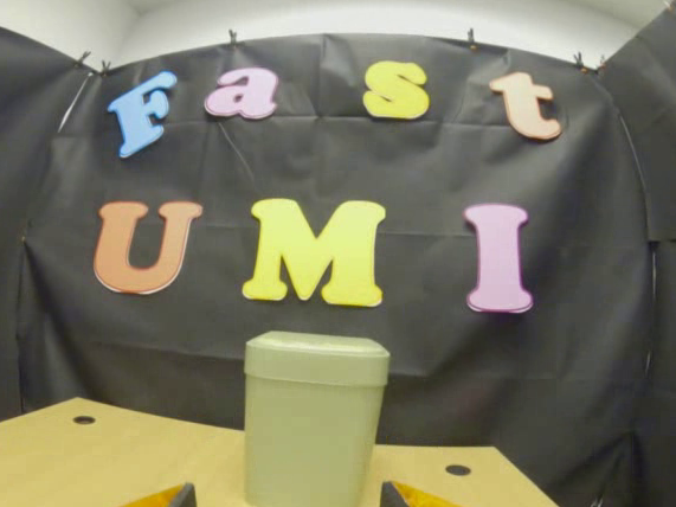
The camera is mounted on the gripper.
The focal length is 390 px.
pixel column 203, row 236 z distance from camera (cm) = 98.6
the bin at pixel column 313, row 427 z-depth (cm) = 46.5
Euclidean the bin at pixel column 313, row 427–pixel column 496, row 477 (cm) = 46.1
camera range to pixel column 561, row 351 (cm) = 81.4
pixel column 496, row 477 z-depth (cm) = 59.8
